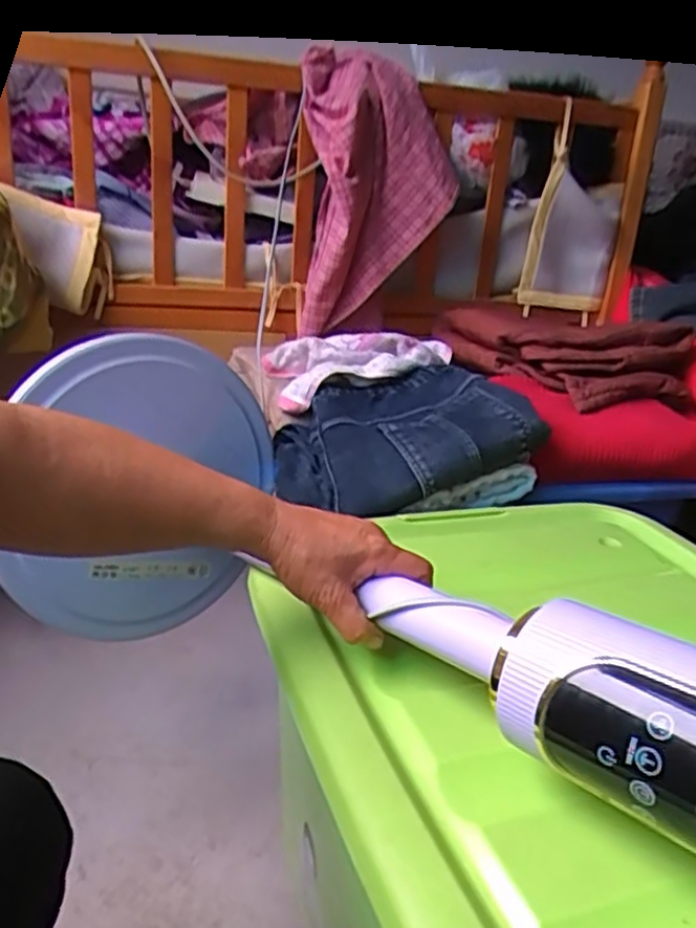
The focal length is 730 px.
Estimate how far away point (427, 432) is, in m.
0.817
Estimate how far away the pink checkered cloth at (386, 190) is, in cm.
105.0
